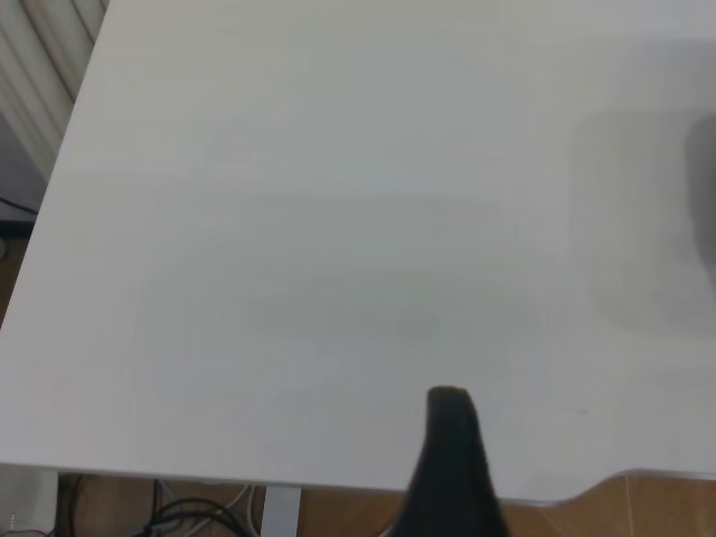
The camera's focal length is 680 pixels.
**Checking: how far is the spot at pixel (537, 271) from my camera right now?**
approximately 20.7 inches

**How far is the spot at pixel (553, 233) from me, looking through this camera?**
approximately 21.2 inches

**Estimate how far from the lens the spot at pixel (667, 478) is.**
approximately 18.2 inches

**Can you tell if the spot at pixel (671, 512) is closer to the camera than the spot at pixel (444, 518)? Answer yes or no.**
no

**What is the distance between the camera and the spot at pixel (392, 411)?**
approximately 18.9 inches

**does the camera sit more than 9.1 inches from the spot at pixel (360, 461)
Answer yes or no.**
yes

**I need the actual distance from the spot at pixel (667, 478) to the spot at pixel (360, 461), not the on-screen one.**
approximately 8.0 inches

